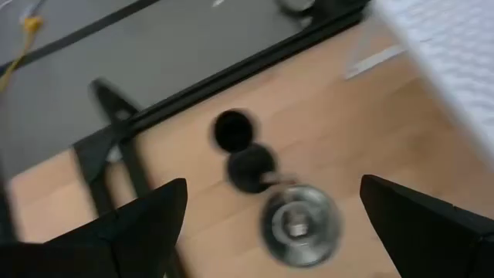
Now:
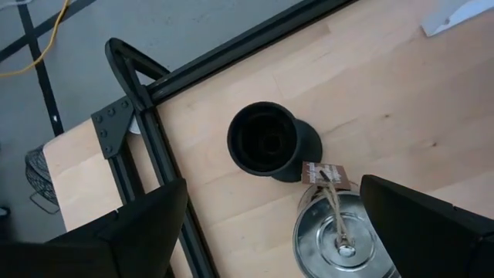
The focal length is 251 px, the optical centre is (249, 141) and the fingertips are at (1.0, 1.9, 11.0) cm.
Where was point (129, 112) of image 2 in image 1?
[107, 142]
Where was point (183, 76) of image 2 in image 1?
[161, 109]
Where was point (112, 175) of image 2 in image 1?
[89, 200]
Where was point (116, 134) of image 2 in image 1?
[96, 161]
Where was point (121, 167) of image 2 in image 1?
[98, 192]
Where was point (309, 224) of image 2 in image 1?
[273, 211]
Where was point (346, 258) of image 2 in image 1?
[299, 235]
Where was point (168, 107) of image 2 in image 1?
[145, 137]
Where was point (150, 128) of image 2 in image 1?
[128, 155]
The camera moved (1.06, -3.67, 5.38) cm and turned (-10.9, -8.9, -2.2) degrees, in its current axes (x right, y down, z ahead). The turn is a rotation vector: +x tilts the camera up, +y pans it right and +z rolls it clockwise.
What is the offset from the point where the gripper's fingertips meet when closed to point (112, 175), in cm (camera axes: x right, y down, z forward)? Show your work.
Same point in image 1: (89, 200)
Lens distortion: small
Corrected for the turn = (89, 200) rotated by (10.9, 8.9, 2.2) degrees = (141, 144)
Disparity in y = 144 - 175 = -31 px
Pixels from centre = 144 - 141 = 3 px
Depth = (focal length · move down - pixels from centre · move ahead) / disparity = (251 · (-3.67) - 3 · 5.38) / (-31) = (-921.17 - 16.14) / (-31) = -937.31 / (-31) = 30.2 cm
Right of the camera = (x - centre x) · depth / focal length = (112 - 249) · 30.2 / 251 = -16.5 cm
Down from the camera = (y - centre y) · depth / focal length = (175 - 141) · 30.2 / 251 = 4.1 cm
From the fingertips = (right, down, depth) - fingertips = (-16.5, 4.1, 30.2) - (1.0, 1.9, 11.0) = (-17.5, 2.2, 19.2) cm
Between the fingers? no
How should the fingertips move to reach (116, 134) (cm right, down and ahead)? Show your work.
Same point in image 1: (96, 161)
Lens distortion: small
Corrected for the turn = (96, 161) rotated by (10.9, 8.9, 2.2) degrees = (145, 109)
Disparity in x = 145 - 116 = 29 px
Pixels from centre = 145 - 249 = -104 px
Depth = (focal length · move right - pixels from centre · move ahead) / disparity = (251 · 1.06 - (-104) · 5.38) / 29 = (266.06 - (-559.52)) / 29 = 825.58 / 29 = 28.5 cm
Right of the camera = (x - centre x) · depth / focal length = (116 - 249) · 28.5 / 251 = -15.1 cm
Down from the camera = (y - centre y) · depth / focal length = (134 - 141) · 28.5 / 251 = -0.8 cm
From the fingertips = (right, down, depth) - fingertips = (-15.1, -0.8, 28.5) - (1.0, 1.9, 11.0) = (-16.1, -2.7, 17.5) cm
Between the fingers? no
